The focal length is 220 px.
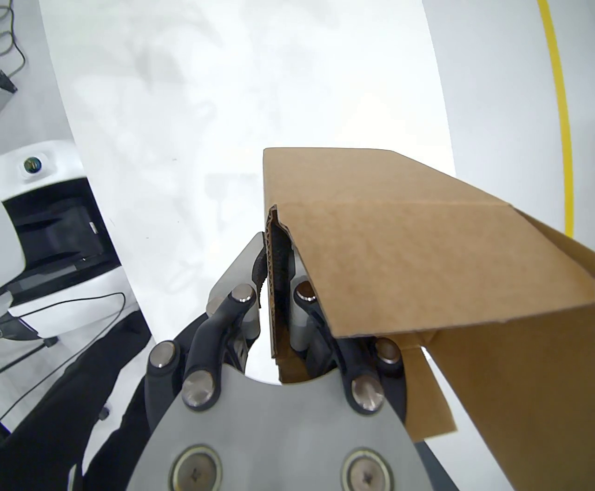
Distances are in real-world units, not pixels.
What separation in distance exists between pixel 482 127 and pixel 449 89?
0.854 feet

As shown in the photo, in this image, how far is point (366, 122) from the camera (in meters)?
0.367

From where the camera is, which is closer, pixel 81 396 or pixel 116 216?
pixel 116 216

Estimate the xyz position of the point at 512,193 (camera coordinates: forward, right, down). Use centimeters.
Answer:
(111.3, 120.9, -22.9)

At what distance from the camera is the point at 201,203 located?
13.71 inches

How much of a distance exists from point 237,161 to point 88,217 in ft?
2.314

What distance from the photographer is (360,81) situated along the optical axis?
355 millimetres

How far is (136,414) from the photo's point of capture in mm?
681

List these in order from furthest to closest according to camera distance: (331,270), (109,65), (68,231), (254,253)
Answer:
(68,231), (109,65), (254,253), (331,270)

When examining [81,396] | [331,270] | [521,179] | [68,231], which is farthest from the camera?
[521,179]

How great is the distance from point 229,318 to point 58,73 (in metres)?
0.458

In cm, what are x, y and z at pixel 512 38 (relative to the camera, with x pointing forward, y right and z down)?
(97.1, 115.3, -101.0)

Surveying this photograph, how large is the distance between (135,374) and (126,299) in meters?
0.637

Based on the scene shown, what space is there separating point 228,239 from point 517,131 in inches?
61.87

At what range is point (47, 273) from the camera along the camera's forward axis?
2.039 feet

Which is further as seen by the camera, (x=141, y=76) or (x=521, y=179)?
(x=521, y=179)

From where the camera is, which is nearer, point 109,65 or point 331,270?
point 331,270

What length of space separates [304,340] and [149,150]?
1.177 feet

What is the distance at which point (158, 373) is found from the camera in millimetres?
66

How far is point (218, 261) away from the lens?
1.203ft

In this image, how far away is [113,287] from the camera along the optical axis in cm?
68.6

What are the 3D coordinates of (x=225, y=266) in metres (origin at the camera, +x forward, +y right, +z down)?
(0.369, -0.106, 0.050)

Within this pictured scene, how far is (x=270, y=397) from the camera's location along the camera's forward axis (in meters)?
0.058
